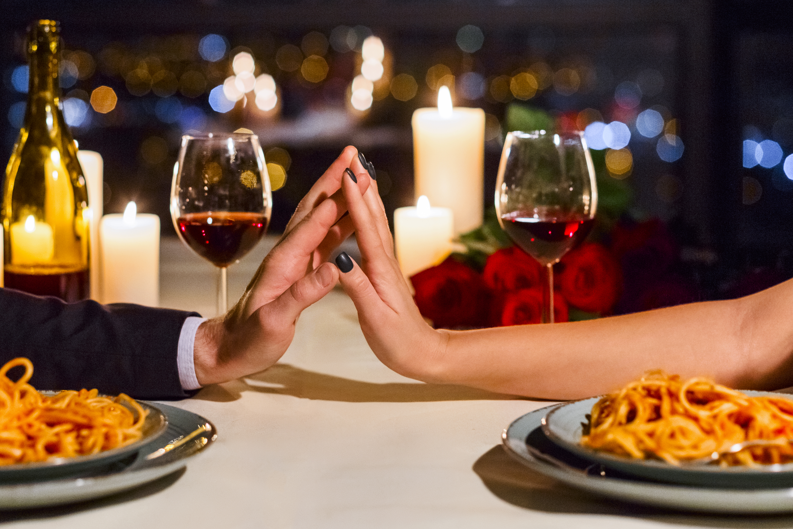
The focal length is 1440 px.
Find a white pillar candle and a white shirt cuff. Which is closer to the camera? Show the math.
White pillar candle: at (96, 211), depth ≈ 172.3 cm
White shirt cuff: at (188, 353), depth ≈ 115.1 cm
Depths: 115.1 < 172.3
Closer: white shirt cuff
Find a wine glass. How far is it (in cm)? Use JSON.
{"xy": [546, 197], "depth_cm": 125.6}
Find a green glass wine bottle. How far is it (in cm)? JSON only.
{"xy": [45, 186], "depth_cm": 149.4}
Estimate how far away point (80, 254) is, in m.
1.505
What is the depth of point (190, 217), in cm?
127.7
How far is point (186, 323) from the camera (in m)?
1.173
